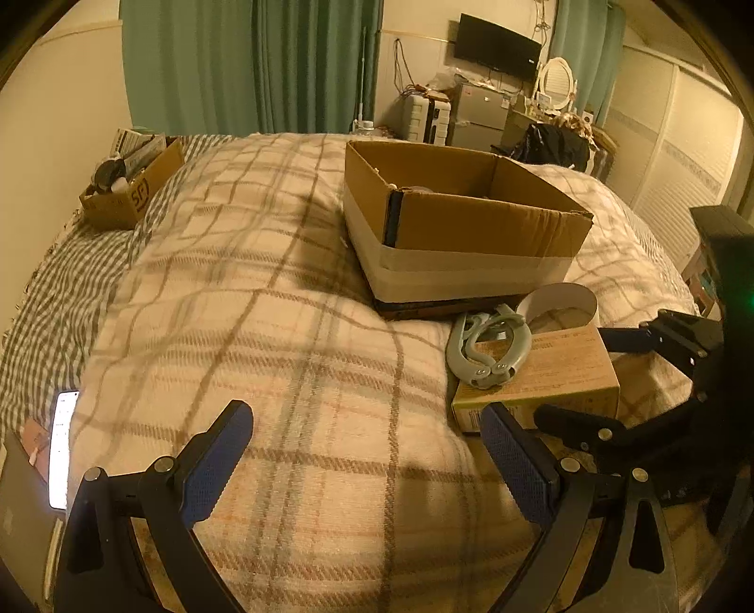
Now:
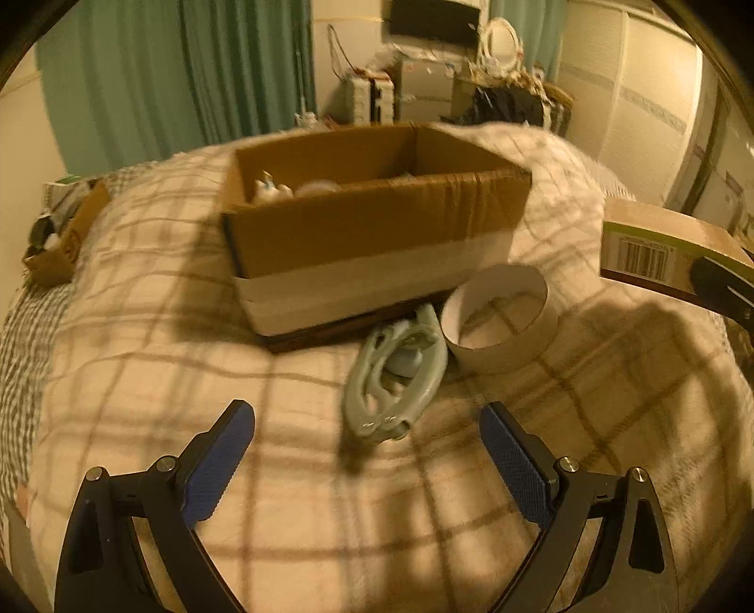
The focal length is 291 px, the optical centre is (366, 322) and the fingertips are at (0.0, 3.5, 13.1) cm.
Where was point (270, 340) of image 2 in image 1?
[384, 307]
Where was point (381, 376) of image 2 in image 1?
[476, 347]
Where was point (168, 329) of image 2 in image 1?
[291, 278]
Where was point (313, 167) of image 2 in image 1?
[412, 172]
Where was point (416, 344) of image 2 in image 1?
[502, 328]
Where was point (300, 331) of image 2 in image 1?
[410, 304]
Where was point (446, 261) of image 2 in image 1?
[525, 271]
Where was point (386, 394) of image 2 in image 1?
[487, 356]
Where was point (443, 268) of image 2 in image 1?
[522, 276]
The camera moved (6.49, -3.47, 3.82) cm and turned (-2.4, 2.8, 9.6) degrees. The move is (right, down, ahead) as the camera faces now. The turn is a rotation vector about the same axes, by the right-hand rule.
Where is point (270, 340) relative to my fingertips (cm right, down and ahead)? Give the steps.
In image 1: (384, 307)
Lens distortion: small
With the camera's turn undone = (384, 307) rotated by (2.4, -2.8, -9.6) degrees = (366, 293)
Disparity in x = 366 - 270 = 96 px
Pixels from centre = 366 - 366 = 0 px
Depth = (focal length * move right - pixels from centre * move ahead) / disparity = (291 * 6.49 - 0 * 3.82) / 96 = (1888.59 - 0) / 96 = 1888.59 / 96 = 19.7 cm
Right of the camera ≈ -6.7 cm
Down from the camera ≈ 1.3 cm
From the fingertips = (right, down, depth) - fingertips = (-6.7, 1.3, 19.7) - (0.0, 3.5, 13.1) = (-6.7, -2.2, 6.6) cm
Between the fingers? no
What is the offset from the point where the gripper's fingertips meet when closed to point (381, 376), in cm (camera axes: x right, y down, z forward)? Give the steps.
In image 1: (476, 347)
Lens distortion: too large to triangulate
Estimated depth ≈ 17.6 cm
Right of the camera = (x - centre x) * depth / focal length = (381 - 366) * 17.6 / 291 = 0.9 cm
Down from the camera = (y - centre y) * depth / focal length = (376 - 322) * 17.6 / 291 = 3.3 cm
From the fingertips = (right, down, depth) - fingertips = (0.9, 3.3, 17.6) - (0.0, 3.5, 13.1) = (0.9, -0.2, 4.5) cm
Between the fingers? no
